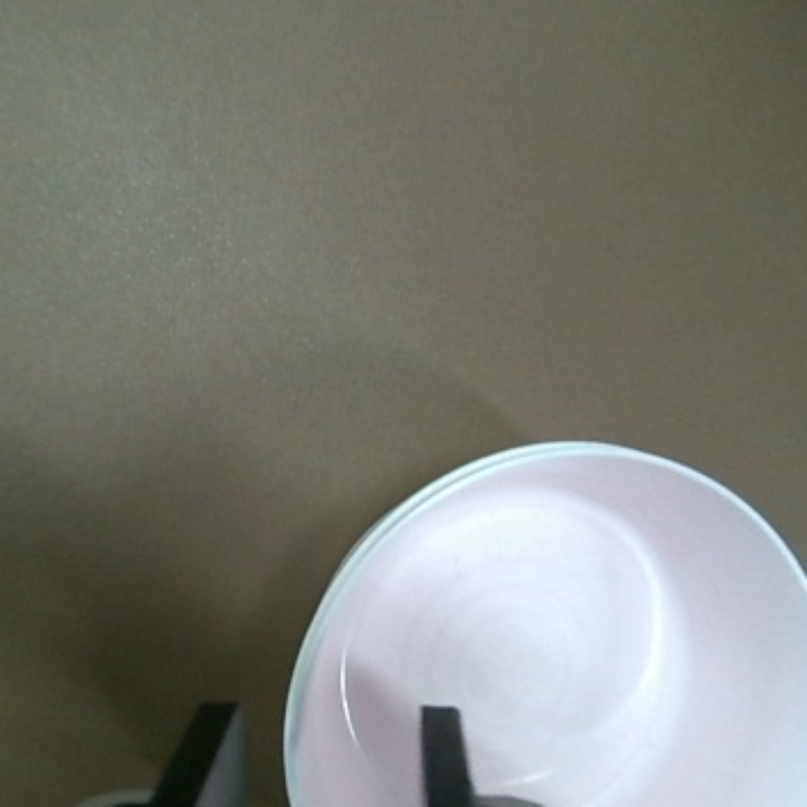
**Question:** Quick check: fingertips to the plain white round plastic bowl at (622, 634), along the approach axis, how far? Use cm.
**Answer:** 4.5 centimetres along the approach axis.

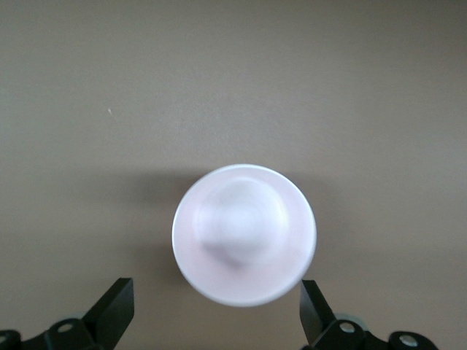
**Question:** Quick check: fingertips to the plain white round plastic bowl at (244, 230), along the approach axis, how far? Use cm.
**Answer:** 11.1 centimetres along the approach axis.

